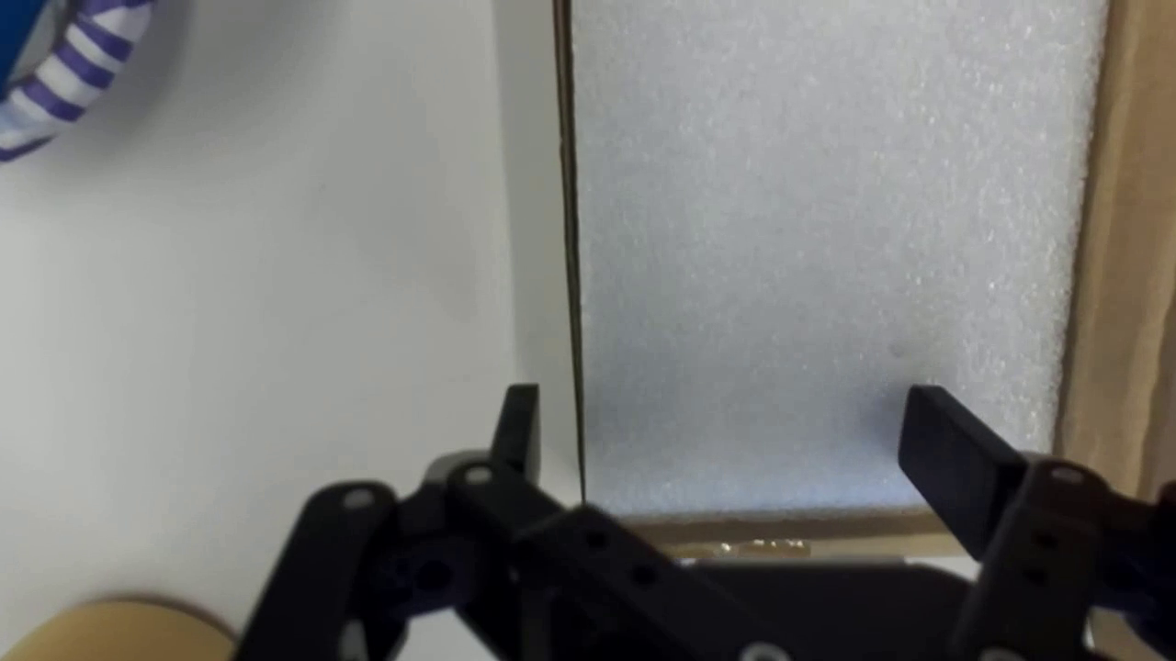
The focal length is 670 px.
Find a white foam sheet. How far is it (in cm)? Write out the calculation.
Position in the image: (827, 258)
Edge pixels: (581, 259), (1072, 259)
Size in pixels = 1072 - 581 = 491 px
True size: about 14.5 cm
Depth = focal length * true size / size in pixels = 670 * 14.5 / 491 = 19.8 cm
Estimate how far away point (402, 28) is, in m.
0.18
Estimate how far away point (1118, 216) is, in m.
0.19
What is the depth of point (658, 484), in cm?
22.0
